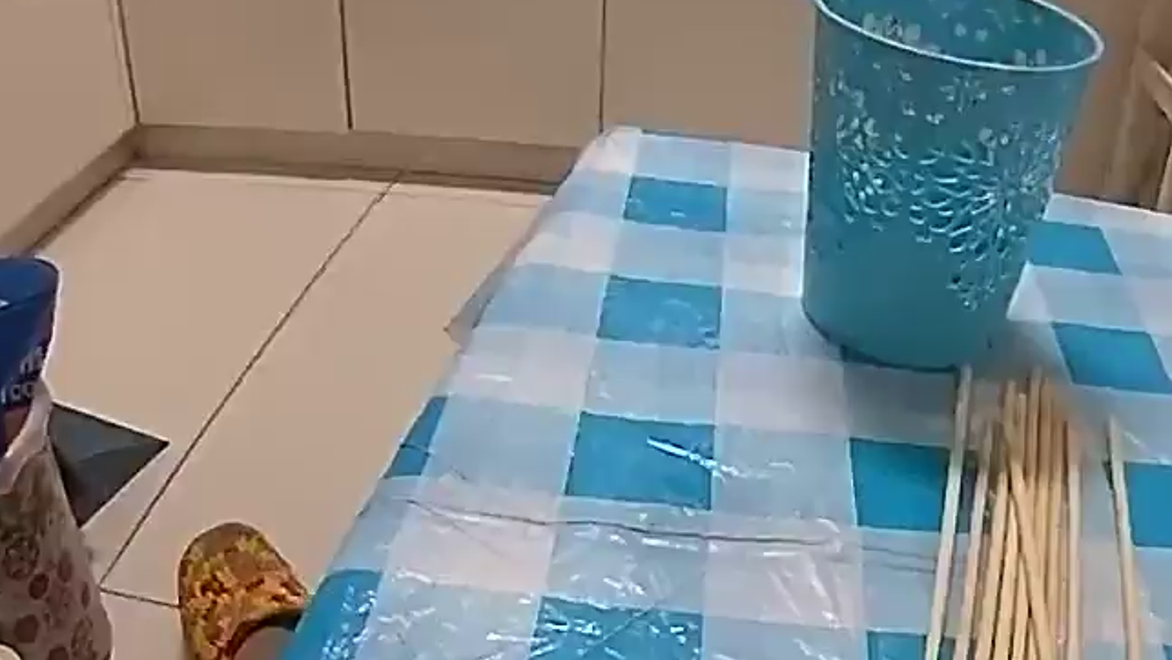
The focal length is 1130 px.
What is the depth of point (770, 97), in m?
1.423
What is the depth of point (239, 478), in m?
1.058
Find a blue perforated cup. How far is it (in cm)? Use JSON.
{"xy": [950, 82], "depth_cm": 42.0}
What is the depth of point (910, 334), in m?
0.508
